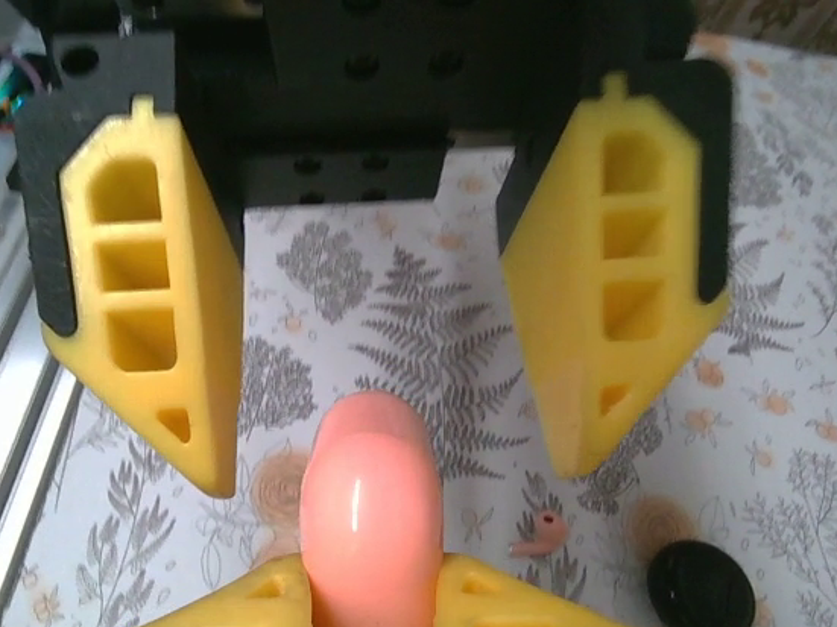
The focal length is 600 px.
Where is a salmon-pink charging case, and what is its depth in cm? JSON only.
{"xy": [371, 509], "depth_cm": 7.9}
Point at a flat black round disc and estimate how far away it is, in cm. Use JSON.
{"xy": [701, 589], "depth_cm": 27.7}
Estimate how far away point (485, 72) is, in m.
0.115
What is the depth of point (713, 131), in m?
0.094
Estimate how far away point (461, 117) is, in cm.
12.9
